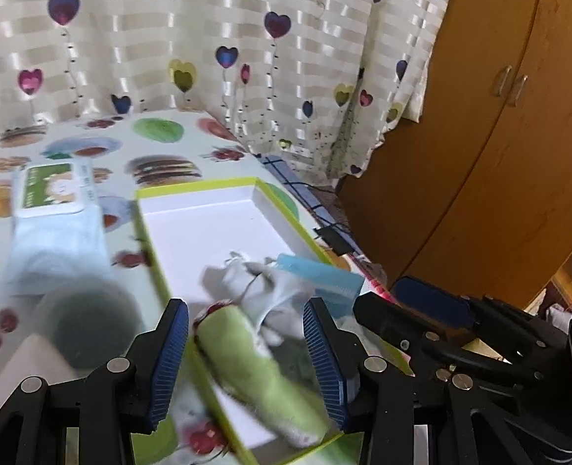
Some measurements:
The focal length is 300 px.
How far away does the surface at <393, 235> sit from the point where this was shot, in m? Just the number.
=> 1.029
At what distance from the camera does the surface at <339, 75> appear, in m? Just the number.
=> 0.765
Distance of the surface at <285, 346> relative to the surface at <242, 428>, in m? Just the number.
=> 0.070
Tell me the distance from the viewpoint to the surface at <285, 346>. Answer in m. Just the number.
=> 0.198
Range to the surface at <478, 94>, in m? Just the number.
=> 0.679
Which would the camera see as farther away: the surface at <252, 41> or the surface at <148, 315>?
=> surface at <252, 41>
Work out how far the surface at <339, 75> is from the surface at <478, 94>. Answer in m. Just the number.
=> 0.416
